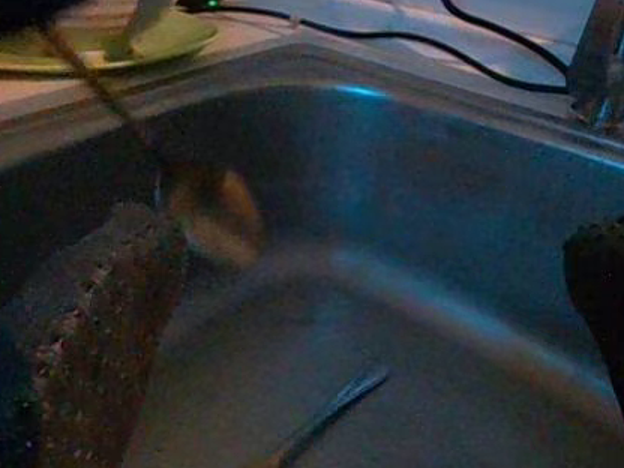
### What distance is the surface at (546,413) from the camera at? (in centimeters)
41.8 cm

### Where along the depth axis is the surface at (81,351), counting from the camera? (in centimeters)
6.8 cm

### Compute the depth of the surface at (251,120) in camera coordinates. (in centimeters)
44.8 cm

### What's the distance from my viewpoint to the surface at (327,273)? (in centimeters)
50.2 cm

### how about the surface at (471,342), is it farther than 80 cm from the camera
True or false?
false

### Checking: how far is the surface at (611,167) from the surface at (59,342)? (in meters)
0.380 m

